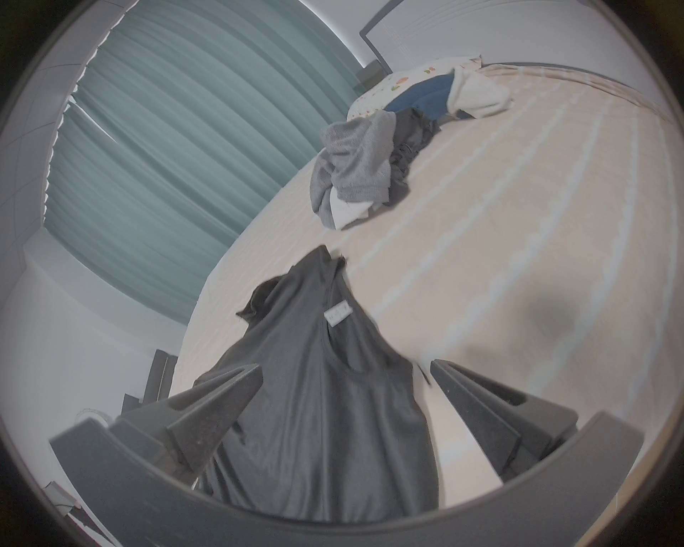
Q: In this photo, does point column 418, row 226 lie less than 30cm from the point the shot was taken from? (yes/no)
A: Yes.
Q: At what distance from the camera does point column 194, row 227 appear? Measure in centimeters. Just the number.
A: 133.1
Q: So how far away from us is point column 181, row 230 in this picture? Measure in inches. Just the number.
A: 51.4
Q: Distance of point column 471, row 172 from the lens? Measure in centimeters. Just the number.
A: 20.8
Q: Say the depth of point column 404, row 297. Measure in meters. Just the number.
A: 0.189
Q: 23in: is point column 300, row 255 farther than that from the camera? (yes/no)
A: No.
